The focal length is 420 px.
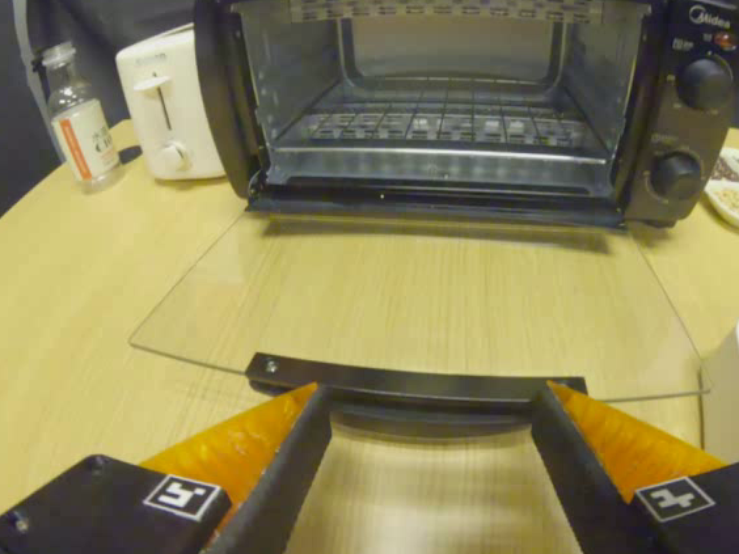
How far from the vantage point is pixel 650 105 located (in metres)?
0.190

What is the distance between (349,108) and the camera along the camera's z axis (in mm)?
353

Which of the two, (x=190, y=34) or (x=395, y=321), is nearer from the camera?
(x=395, y=321)

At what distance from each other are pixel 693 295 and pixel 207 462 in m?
0.287

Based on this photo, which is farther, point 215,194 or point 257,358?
point 215,194

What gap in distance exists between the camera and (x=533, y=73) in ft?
1.248

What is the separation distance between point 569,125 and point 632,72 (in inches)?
4.59

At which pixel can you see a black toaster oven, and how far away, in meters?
(688, 104), 0.175 meters

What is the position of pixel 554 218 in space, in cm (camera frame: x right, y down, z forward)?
(12.3, -4.4, 26.0)

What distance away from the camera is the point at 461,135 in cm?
30.2

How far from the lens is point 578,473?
0.092m

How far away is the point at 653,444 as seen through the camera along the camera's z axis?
8.9 centimetres

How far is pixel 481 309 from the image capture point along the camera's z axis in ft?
0.788

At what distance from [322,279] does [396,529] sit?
0.180 m

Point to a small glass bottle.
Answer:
(80, 117)

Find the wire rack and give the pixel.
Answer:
(440, 126)

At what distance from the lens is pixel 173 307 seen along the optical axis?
26.5 centimetres

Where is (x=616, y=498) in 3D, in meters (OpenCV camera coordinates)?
(0.053, 0.062, 0.072)

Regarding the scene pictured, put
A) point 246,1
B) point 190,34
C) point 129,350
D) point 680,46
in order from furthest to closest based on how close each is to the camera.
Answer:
point 190,34 > point 129,350 > point 246,1 > point 680,46

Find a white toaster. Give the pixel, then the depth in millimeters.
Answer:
[165, 98], 312 millimeters

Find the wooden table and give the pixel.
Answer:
(20, 354)

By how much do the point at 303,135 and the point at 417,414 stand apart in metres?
0.253
